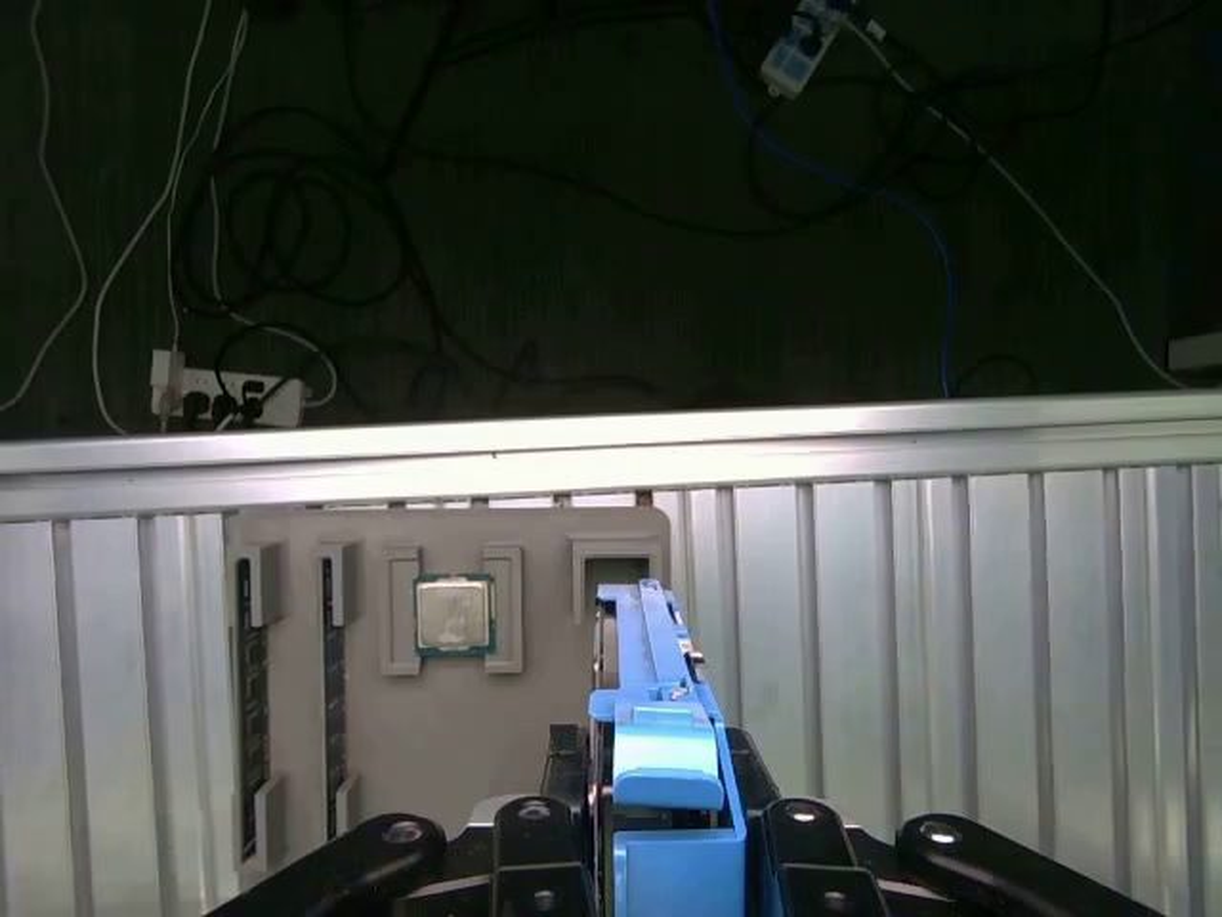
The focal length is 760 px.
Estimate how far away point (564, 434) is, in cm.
36.5
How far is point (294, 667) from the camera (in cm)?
35.2
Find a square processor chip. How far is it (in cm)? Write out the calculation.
Pixel: (455, 614)
Endpoints: (454, 575), (454, 654)
Size in the image = 654 - 575 = 79 px
Physical size ≈ 3.6 cm
Distance from the camera = focal length · physical size / size in the image = 760 · 3.6 / 79 = 34.6 cm
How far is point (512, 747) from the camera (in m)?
0.36
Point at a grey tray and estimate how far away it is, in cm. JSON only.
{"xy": [516, 726], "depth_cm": 35.6}
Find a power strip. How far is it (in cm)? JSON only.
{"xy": [220, 398], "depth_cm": 116.0}
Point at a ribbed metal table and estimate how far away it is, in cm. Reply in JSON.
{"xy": [955, 629], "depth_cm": 37.6}
